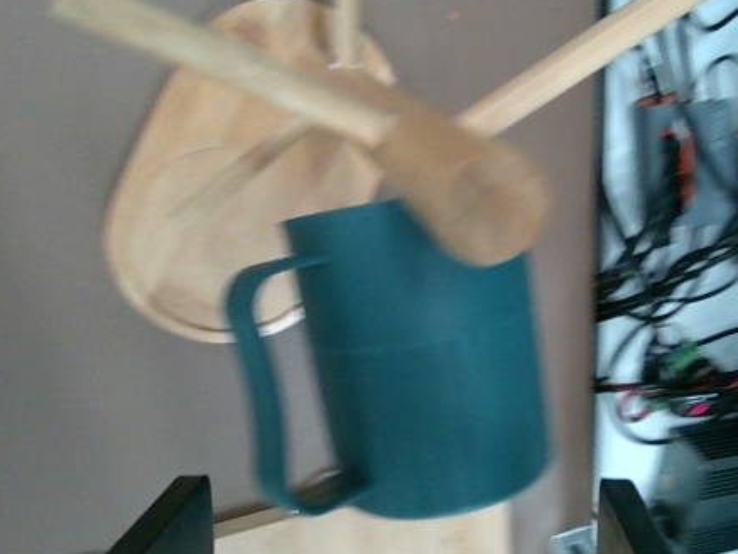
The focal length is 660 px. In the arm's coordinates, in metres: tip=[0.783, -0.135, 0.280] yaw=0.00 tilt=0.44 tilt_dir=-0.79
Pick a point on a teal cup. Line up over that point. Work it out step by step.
Teal cup: pixel (416, 363)
Spot straight below the gripper: (375, 442)
Offset right in the picture: about 0.014 m
Offset up in the picture: about 0.024 m
Picture right, in the arm's axes = (cos(yaw), sin(yaw)) = (cos(0.00), sin(0.00)) = (1.000, 0.000)
Picture up, in the arm's axes = (-sin(yaw), cos(yaw)) = (0.000, 1.000)
Move = offset right * picture right + offset up * picture up = 0.014 * (1.000, 0.000) + 0.024 * (0.000, 1.000) = (0.014, 0.024) m
Goal = tip + move = (0.783, -0.135) + (0.014, 0.024) = (0.797, -0.111) m
Length of the move = sqrt(0.014^2 + 0.024^2) = 0.028 m
Lined up before moving (within 0.02 m)? 0.028 >= 0.02, so no
